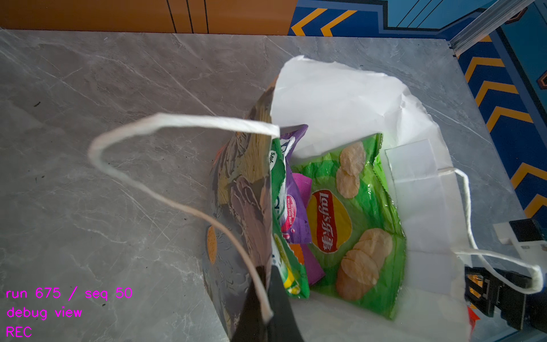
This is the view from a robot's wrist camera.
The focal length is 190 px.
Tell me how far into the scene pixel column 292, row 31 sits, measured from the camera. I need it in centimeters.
50.0
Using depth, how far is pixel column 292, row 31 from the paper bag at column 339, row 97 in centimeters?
42.7
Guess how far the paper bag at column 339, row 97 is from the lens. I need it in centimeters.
17.2
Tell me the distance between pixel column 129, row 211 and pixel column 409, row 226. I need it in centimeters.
40.0
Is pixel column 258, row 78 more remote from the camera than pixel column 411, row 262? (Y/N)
Y
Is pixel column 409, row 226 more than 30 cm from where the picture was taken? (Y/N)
N
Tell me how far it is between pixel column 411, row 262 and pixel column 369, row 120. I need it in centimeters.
13.5
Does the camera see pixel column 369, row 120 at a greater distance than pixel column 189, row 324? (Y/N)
N
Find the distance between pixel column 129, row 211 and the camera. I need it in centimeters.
32.7
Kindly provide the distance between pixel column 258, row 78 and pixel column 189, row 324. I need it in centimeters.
45.6
